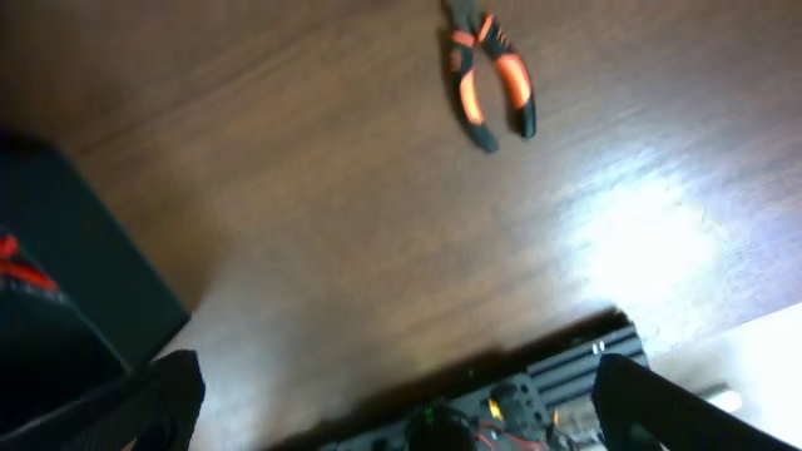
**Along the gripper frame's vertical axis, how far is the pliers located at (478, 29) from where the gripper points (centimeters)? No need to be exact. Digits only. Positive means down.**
-8

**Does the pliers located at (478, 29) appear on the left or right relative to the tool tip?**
right

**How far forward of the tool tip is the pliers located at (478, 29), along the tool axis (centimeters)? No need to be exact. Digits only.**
24

